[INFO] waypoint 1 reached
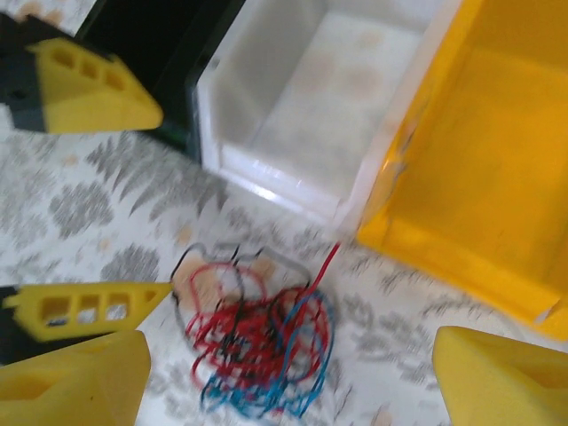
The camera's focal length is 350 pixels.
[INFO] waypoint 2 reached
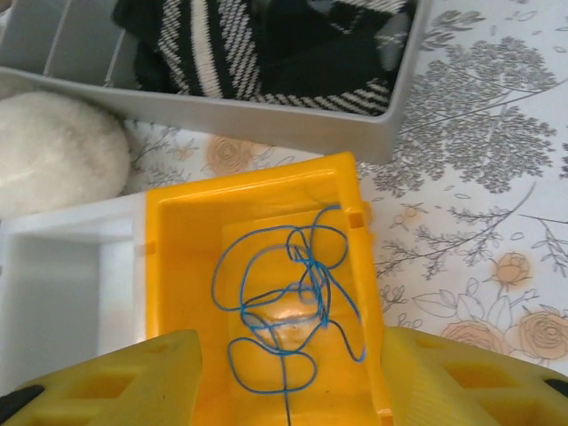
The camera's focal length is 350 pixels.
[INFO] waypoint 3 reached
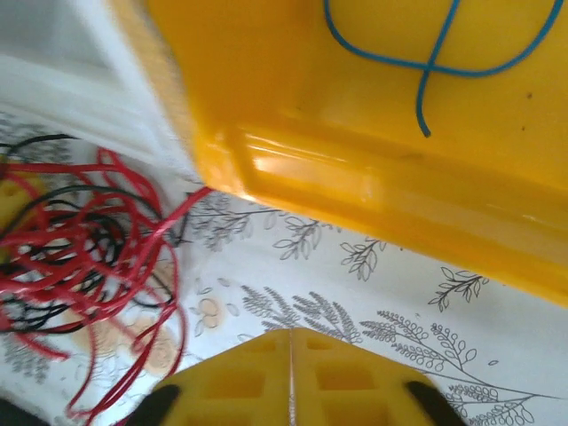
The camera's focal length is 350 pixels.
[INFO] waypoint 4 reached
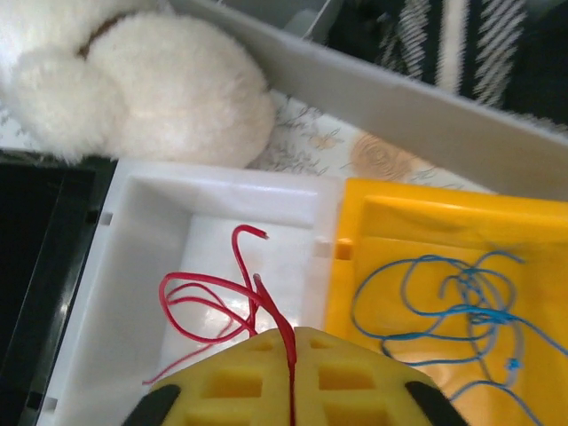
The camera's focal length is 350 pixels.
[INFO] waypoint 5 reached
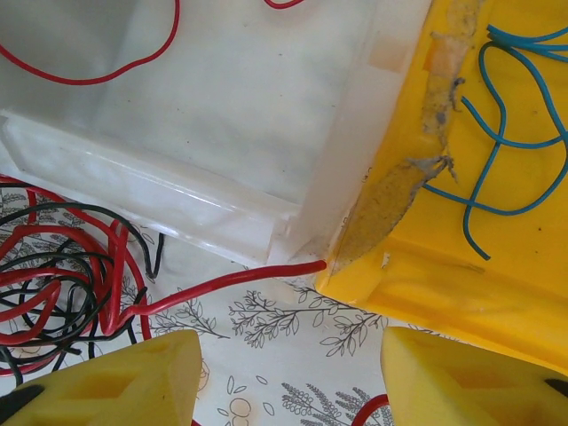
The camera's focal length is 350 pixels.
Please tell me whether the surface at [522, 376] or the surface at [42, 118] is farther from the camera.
the surface at [42, 118]
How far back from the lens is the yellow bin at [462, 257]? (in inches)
about 5.3 in
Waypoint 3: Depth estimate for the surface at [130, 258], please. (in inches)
about 5.8 in
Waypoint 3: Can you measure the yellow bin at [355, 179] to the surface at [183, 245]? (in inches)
about 3.8 in
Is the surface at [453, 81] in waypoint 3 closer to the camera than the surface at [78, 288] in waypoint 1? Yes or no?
yes
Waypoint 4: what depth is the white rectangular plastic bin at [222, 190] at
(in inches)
about 7.2 in
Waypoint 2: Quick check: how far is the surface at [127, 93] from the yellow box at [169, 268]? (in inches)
about 4.5 in
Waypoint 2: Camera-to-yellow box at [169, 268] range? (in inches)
about 8.0 in
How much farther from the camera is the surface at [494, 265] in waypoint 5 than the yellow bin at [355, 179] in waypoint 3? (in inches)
2.2 in
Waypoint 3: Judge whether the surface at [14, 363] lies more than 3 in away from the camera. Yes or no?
yes
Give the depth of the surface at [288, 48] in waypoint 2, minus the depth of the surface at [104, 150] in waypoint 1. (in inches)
-5.0 in
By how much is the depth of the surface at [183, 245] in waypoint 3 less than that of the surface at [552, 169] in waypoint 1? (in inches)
2.7 in
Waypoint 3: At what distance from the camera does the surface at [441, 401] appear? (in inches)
about 2.3 in
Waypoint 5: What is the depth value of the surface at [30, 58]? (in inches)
about 5.9 in
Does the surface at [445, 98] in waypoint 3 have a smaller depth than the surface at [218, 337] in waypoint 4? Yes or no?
yes
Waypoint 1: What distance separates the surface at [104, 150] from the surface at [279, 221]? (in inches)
about 7.4 in
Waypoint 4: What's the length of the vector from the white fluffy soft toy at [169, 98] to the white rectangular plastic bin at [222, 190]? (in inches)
about 2.2 in
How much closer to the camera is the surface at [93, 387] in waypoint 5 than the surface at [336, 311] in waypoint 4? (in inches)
3.0 in
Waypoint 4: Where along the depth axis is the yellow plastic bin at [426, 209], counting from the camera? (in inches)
about 6.0 in
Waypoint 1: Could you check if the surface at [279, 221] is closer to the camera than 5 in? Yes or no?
no
